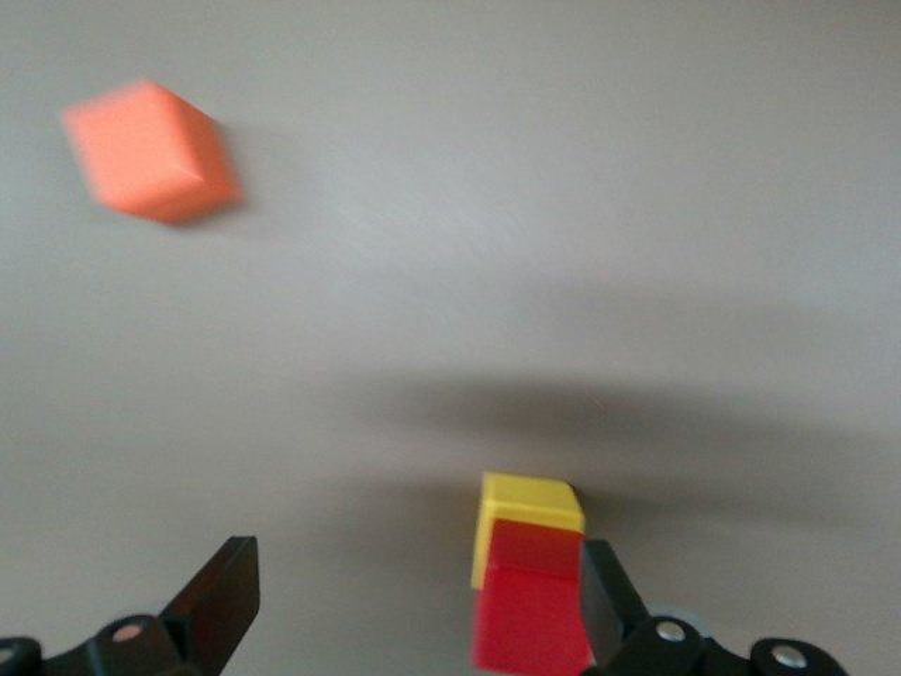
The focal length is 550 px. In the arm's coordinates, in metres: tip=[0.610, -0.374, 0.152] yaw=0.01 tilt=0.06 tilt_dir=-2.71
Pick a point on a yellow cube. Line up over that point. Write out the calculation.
Yellow cube: pixel (537, 500)
Where the gripper would land: (451, 420)
Offset right in the picture ≈ 0.047 m
Offset up in the picture ≈ -0.035 m
Picture right, in the arm's axes = (cos(yaw), sin(yaw)) = (cos(0.01), sin(0.01)) = (1.000, 0.010)
Picture up, in the arm's axes = (-sin(yaw), cos(yaw)) = (-0.010, 1.000)
Move = offset right × picture right + offset up × picture up = 0.047 × (1.000, 0.010) + (-0.035) × (-0.010, 1.000) = (0.047, -0.035) m
New position = tip + move = (0.610, -0.374) + (0.047, -0.035) = (0.657, -0.409) m
Length of the move = √(0.047² + (-0.035)²) = 0.059 m
Lined up before the move (within 0.02 m)? 0.059 ≥ 0.02, so no
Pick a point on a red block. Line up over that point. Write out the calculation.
Red block: pixel (530, 633)
Where the gripper would land: (451, 420)
Offset right in the picture ≈ 0.038 m
Offset up in the picture ≈ -0.075 m
Picture right, in the arm's axes = (cos(yaw), sin(yaw)) = (cos(0.01), sin(0.01)) = (1.000, 0.010)
Picture up, in the arm's axes = (-sin(yaw), cos(yaw)) = (-0.010, 1.000)
Move = offset right × picture right + offset up × picture up = 0.038 × (1.000, 0.010) + (-0.075) × (-0.010, 1.000) = (0.039, -0.075) m
New position = tip + move = (0.610, -0.374) + (0.039, -0.075) = (0.649, -0.449) m
Length of the move = √(0.039² + (-0.075)²) = 0.085 m
Lined up before the move (within 0.02 m)? 0.085 ≥ 0.02, so no
